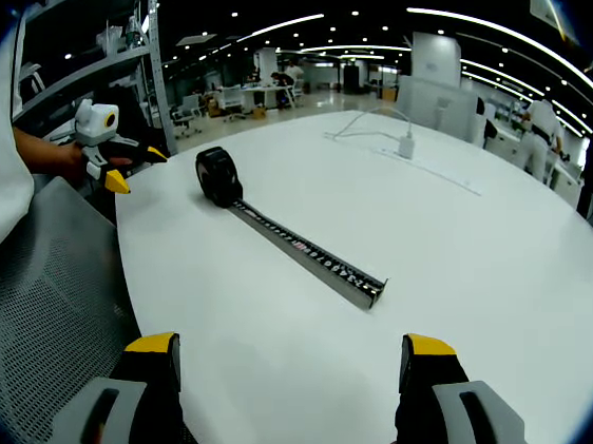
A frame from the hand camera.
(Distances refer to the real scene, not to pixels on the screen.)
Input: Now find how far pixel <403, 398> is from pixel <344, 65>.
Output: 652.7 centimetres
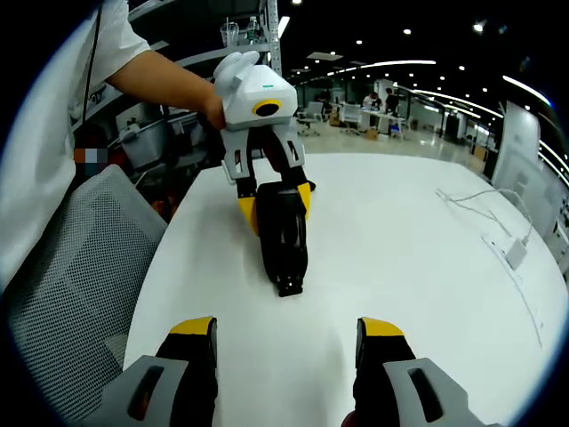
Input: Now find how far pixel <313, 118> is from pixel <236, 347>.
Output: 510.4 centimetres
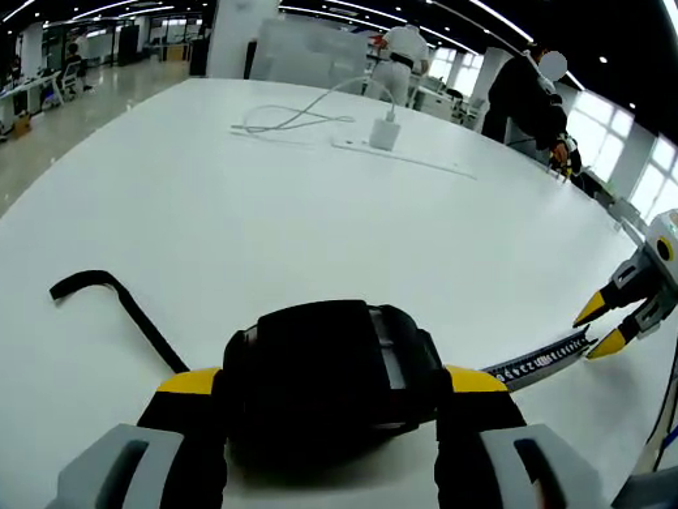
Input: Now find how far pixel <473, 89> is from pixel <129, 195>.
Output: 656.2 centimetres
